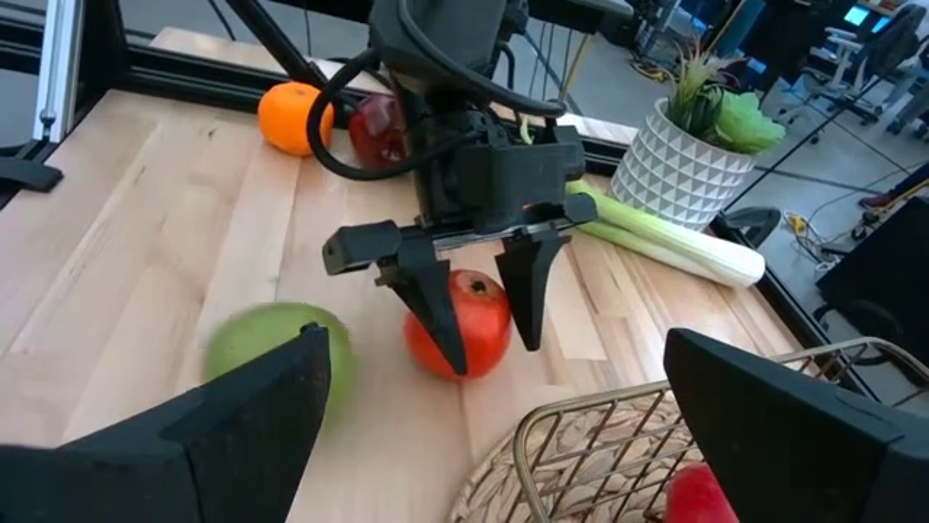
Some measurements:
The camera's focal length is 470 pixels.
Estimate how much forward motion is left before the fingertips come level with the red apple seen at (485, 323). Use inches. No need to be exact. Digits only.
7
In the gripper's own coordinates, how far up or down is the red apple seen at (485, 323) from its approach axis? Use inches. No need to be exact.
4 down
